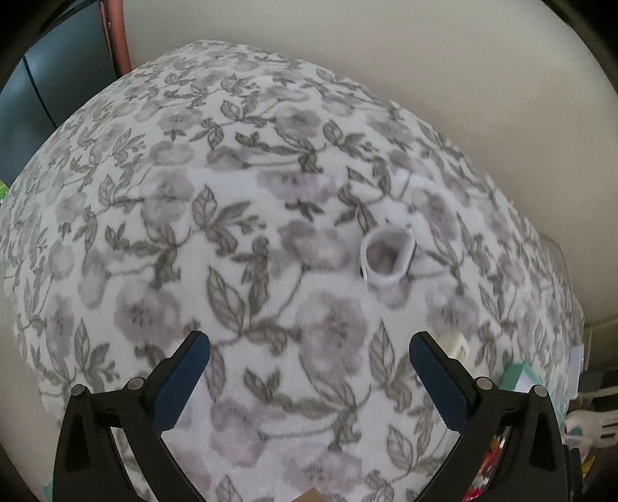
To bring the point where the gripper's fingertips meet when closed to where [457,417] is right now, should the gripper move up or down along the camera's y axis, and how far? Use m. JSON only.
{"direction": "down", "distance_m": 0.018}

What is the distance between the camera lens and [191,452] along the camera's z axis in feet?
0.447

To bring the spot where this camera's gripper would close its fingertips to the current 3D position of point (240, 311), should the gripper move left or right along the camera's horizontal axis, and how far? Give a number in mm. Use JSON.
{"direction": "left", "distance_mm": 55}

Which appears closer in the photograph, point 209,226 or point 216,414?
point 216,414

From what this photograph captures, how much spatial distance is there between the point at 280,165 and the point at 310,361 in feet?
0.649

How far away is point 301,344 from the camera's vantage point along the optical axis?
0.185 meters

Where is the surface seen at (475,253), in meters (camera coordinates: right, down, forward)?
(0.208, -0.015, 0.242)

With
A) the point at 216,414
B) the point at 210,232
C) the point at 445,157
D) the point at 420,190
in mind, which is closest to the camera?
the point at 216,414

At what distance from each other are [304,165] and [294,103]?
0.133 metres

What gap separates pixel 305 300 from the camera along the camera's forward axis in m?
0.198

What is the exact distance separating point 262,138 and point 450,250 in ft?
0.848

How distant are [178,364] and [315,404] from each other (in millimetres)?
133

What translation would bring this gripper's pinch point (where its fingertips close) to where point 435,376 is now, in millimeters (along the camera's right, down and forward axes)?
(51, 10, -53)

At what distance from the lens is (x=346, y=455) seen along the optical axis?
0.156 meters

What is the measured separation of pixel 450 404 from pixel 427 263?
0.591ft

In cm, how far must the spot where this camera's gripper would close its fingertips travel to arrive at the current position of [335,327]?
7.0

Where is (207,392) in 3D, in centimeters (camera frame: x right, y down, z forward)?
(-8.1, 10.3, 15.9)

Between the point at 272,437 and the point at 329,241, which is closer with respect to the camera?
the point at 272,437

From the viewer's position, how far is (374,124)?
0.294 meters

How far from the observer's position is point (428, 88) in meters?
0.286

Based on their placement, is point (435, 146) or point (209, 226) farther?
point (435, 146)

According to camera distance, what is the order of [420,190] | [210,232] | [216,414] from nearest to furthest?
1. [216,414]
2. [210,232]
3. [420,190]

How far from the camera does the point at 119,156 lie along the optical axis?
21.9 cm

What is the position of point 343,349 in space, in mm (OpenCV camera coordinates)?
(30, 70, 188)

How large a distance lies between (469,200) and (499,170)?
0.501ft

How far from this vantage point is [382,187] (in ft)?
0.822

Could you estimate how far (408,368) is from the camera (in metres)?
0.190
